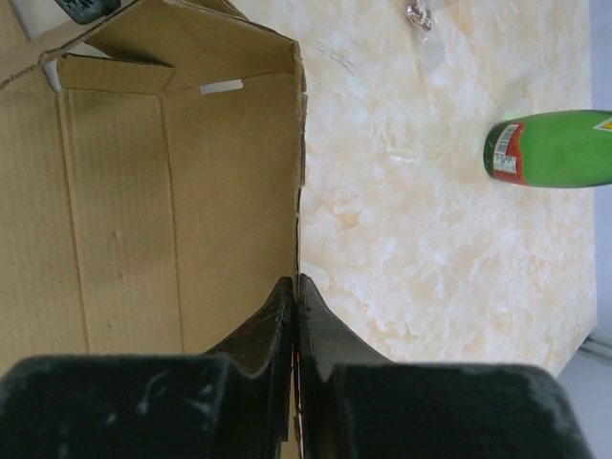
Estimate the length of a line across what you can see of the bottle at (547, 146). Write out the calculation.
Real size ≈ 6.5 cm
Endpoints: (547, 113), (547, 186)
Apparent size = 186 − 113 = 73 px
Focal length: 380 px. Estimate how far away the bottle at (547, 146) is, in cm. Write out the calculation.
Depth = focal length × real size ÷ apparent size = 380 × 6.5 ÷ 73 = 33.8 cm
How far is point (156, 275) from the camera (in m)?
0.215
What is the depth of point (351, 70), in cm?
26.8
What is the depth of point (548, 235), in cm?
48.0
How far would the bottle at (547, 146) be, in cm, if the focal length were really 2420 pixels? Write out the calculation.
Depth = focal length × real size ÷ apparent size = 2420 × 6.5 ÷ 73 = 215.5 cm
